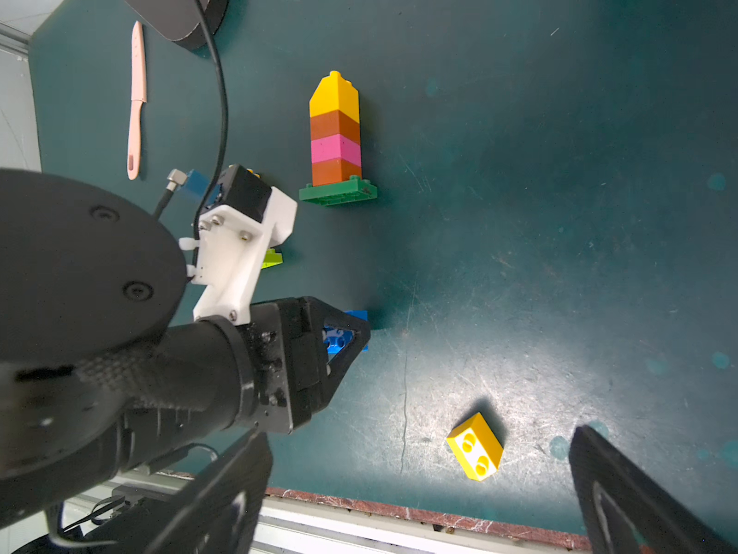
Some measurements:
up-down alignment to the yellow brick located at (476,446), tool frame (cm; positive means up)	-11.8
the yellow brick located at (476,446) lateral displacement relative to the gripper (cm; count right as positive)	4.4
